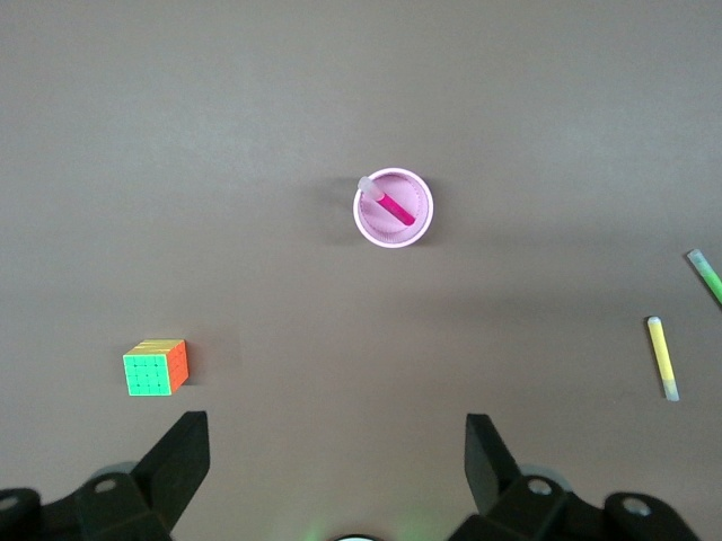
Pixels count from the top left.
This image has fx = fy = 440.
Taking depth into account, point (299, 407) and point (165, 112) are 45cm apart.
Point (491, 298) appears at a camera distance of 61cm.
In camera coordinates, point (679, 73) has a depth of 54cm.
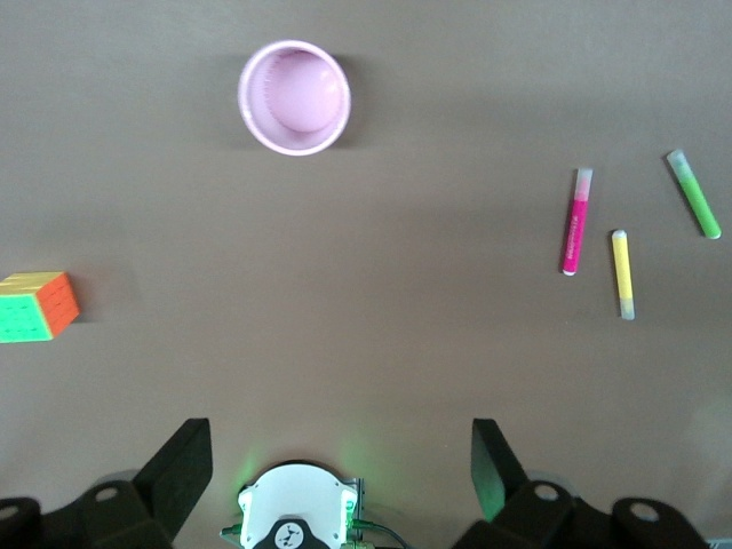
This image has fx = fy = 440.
Taking depth into account, point (328, 365) and point (527, 213) are 32cm apart.
Point (328, 365) appears at a camera distance of 60cm.
In camera coordinates, point (367, 161) has a depth of 48cm.
